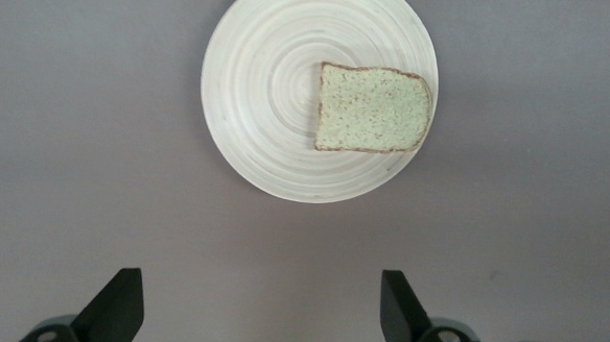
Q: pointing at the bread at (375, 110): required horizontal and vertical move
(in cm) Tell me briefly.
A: Correction is 12 cm to the right and 7 cm up.
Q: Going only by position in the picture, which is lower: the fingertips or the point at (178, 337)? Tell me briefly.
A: The point at (178, 337) is lower in the picture.
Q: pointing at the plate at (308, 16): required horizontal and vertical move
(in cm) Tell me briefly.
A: Correction is 4 cm to the right and 19 cm up.
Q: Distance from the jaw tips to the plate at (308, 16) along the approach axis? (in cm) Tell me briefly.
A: About 37 cm along the axis.
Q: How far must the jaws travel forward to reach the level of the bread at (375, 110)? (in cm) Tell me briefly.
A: 37 cm.
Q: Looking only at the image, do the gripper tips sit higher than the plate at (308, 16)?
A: No.
